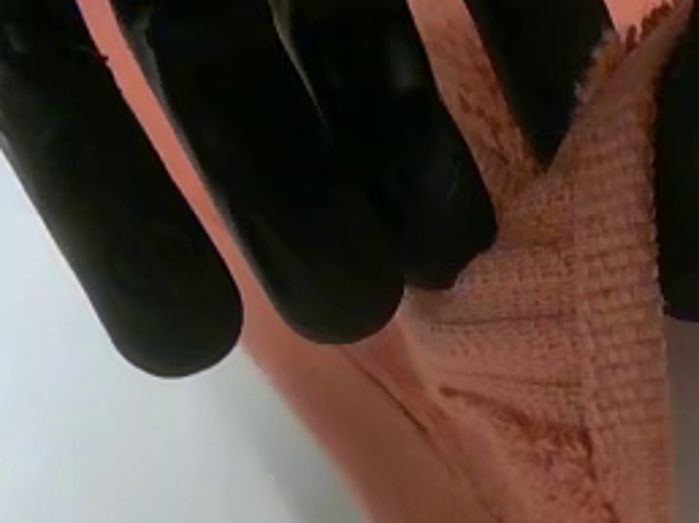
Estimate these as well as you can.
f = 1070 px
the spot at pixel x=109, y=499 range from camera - 25.1 centimeters
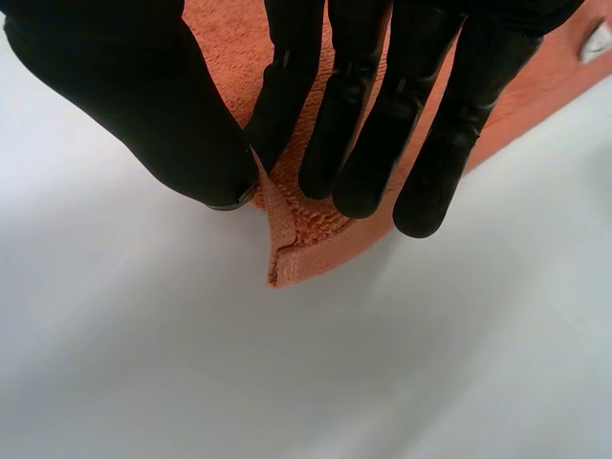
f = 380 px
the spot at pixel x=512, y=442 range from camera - 18.1 centimeters
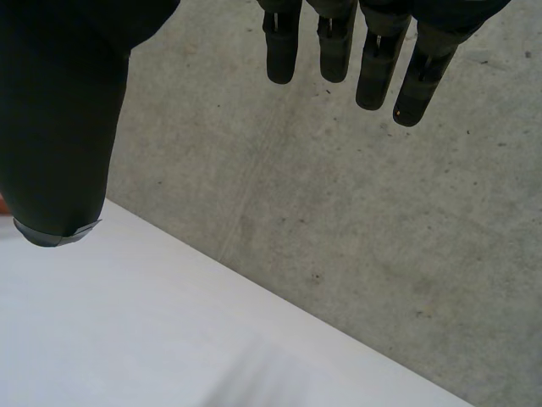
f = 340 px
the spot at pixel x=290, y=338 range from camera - 56.3 centimeters
